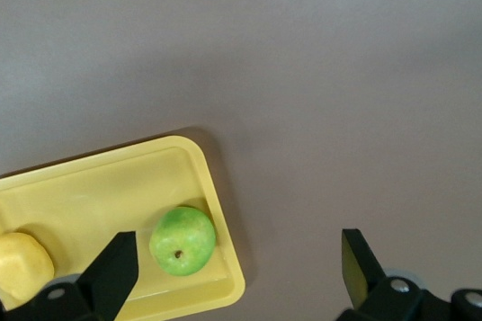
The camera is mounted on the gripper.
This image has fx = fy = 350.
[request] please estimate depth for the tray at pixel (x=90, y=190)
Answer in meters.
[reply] ~0.467 meters
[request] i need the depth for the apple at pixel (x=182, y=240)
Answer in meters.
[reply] ~0.414 meters
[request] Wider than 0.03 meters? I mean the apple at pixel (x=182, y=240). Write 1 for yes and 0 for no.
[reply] 1
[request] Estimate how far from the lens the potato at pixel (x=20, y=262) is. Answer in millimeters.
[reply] ~442 millimeters
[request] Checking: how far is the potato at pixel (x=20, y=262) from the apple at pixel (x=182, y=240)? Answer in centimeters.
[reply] ~22.1 centimeters
